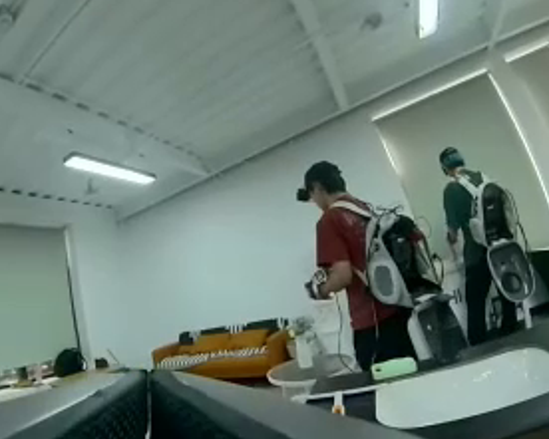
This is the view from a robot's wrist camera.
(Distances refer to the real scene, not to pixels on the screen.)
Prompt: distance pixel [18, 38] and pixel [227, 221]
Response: I get 325.6 cm.

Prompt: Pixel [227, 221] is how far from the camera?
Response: It's 413.5 cm away.

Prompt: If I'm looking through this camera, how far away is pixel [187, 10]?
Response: The depth is 177.7 cm.

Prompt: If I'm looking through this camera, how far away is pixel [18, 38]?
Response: Pixel [18, 38] sits about 126.6 cm away.

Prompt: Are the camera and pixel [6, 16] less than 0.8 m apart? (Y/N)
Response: N

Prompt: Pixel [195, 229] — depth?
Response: Pixel [195, 229] sits about 426.0 cm away.

